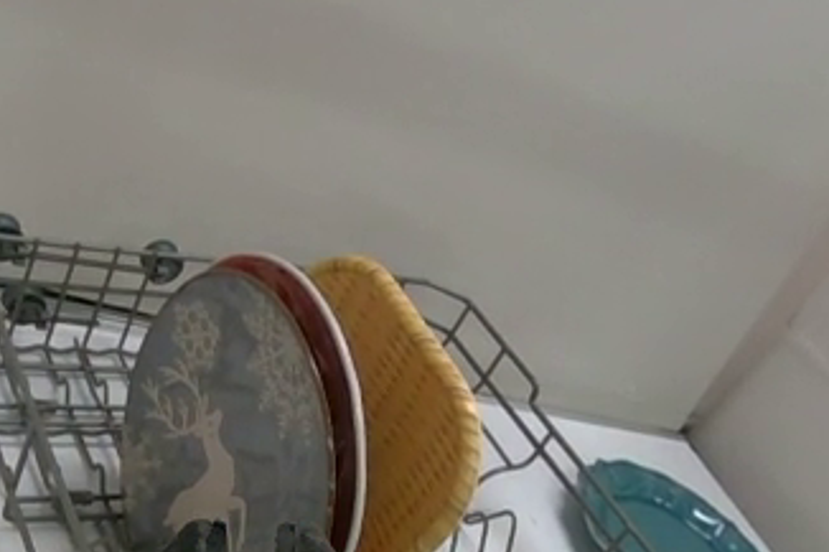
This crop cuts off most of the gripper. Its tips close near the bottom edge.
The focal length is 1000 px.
How far past the fingertips, in the pointing direction, is the red-rimmed plate at pixel (321, 331)? Tell me briefly.

About 25.2cm, forward only.

State the lateral offset of the red-rimmed plate at pixel (321, 331) with respect to the gripper tips. Answer in a sentence.

It's 2.3cm to the right.

Report the distance the deer at pixel (209, 497) lies ahead of the fingertips along the gripper's heading. Tell me briefly.

21.7cm in the pointing direction.

Which direction and how far sideways to align the fingertips with the deer at pixel (209, 497)? Answer in a sentence.

That's 3.3cm to the left.

